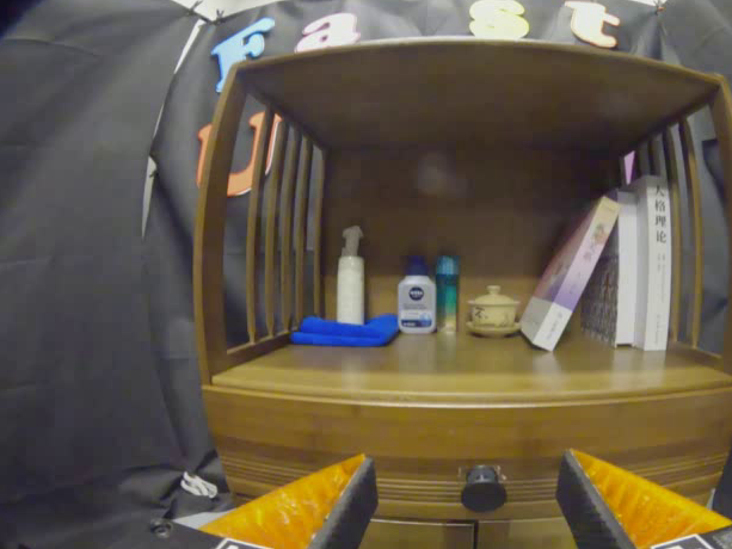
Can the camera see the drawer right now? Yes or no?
yes
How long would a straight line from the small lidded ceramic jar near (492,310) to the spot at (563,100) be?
36.7cm
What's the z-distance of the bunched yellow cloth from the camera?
no bunched yellow cloth visible
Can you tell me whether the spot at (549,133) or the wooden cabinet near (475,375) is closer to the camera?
the wooden cabinet near (475,375)
